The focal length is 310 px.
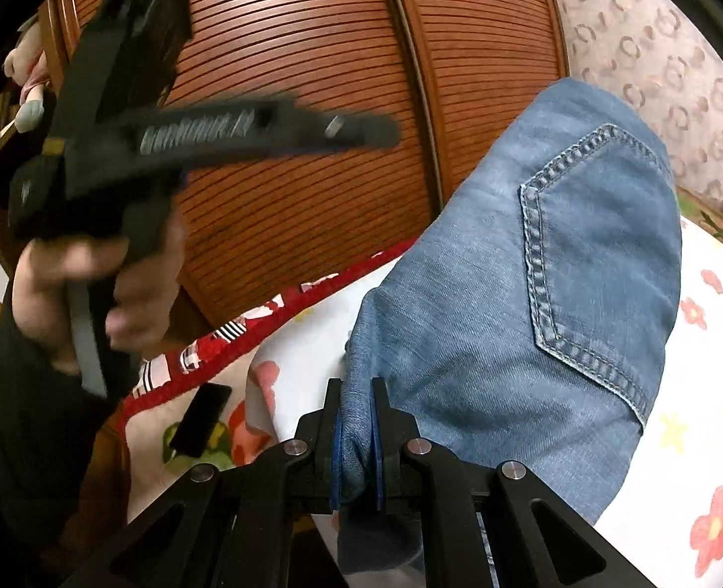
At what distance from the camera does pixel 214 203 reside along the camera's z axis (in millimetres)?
515

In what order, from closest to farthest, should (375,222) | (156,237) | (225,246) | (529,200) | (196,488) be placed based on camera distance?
(196,488), (156,237), (529,200), (225,246), (375,222)

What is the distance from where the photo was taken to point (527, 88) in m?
0.696

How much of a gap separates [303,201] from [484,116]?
1.761 feet

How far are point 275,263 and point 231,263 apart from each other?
0.318 feet

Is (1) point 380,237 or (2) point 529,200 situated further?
(1) point 380,237

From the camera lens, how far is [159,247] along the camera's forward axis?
122 millimetres

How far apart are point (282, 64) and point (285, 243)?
0.365 metres

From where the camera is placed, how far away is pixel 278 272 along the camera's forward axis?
66.9 cm

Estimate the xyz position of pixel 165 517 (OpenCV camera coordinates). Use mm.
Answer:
(-48, 54, 50)

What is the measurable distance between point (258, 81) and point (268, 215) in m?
0.267

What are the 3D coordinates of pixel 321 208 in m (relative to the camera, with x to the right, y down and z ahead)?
(-0.083, -0.180, 0.636)

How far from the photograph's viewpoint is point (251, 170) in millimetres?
511

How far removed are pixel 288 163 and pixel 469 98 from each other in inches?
19.22

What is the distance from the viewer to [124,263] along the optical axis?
0.113 metres

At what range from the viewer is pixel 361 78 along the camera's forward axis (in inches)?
19.55

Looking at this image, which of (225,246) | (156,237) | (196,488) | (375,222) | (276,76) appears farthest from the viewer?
(375,222)

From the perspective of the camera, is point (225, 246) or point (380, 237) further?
point (380, 237)

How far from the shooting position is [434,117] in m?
0.621

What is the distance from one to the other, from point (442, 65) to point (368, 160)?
0.306 meters

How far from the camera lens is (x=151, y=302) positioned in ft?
0.421

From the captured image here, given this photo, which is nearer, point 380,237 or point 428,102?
point 428,102

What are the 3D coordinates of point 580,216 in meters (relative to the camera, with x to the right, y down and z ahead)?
(0.153, -0.057, 0.176)
